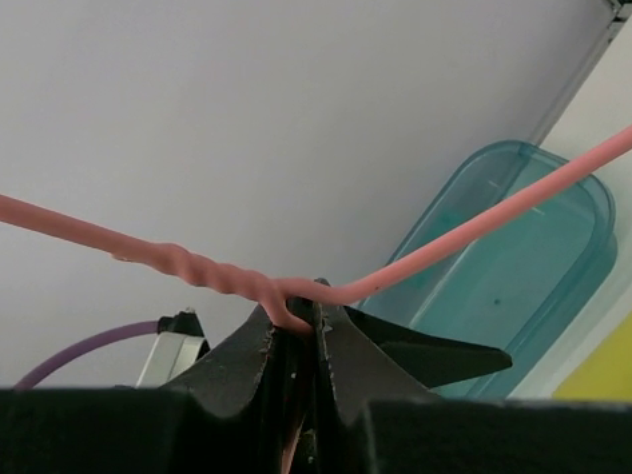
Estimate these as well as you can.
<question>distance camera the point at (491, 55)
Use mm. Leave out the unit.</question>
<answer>724</answer>
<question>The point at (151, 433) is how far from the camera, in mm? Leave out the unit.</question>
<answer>33</answer>
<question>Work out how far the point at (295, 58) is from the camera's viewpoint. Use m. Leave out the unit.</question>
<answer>0.634</answer>
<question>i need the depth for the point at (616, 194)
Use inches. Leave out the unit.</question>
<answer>24.1</answer>
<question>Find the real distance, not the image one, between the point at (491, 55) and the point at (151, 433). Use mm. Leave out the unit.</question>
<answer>784</answer>
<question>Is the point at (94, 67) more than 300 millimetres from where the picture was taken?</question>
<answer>Yes.</answer>
